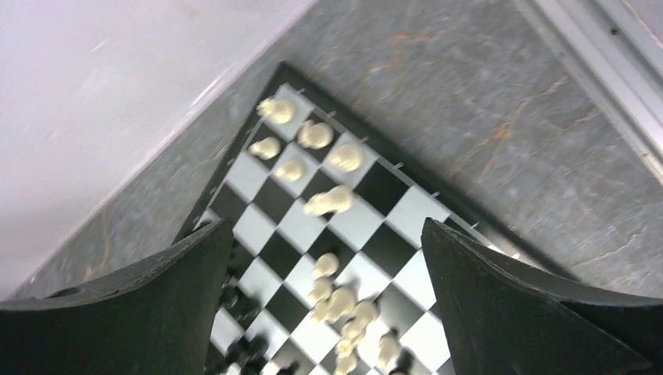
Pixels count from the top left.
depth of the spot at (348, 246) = 25 cm.
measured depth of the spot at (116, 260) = 37 cm.
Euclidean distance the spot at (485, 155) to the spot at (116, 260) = 38 cm.
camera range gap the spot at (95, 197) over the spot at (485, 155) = 12 cm.
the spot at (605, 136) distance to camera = 21 cm.
